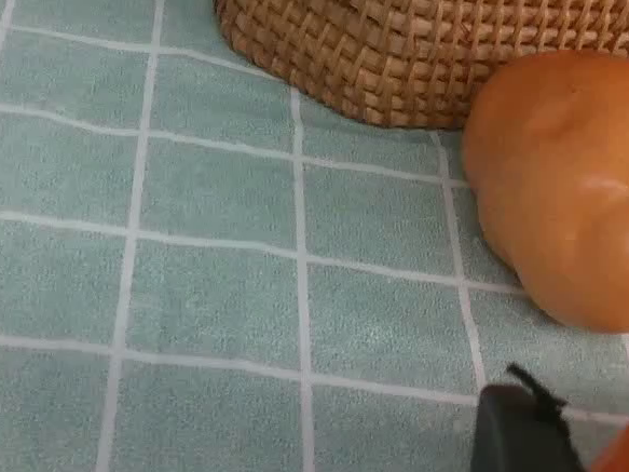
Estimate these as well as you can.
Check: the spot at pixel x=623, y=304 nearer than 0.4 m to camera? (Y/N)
Y
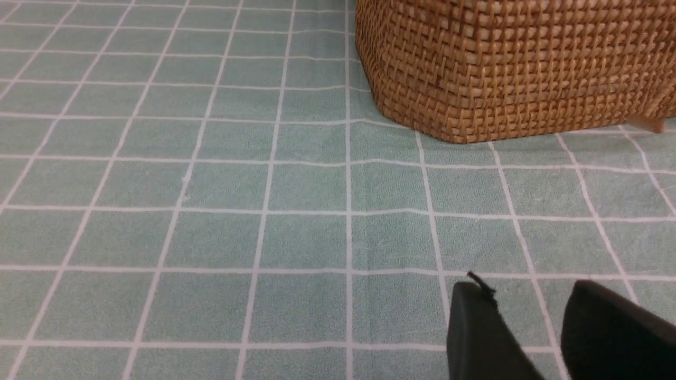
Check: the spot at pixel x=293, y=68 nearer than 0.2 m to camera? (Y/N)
N
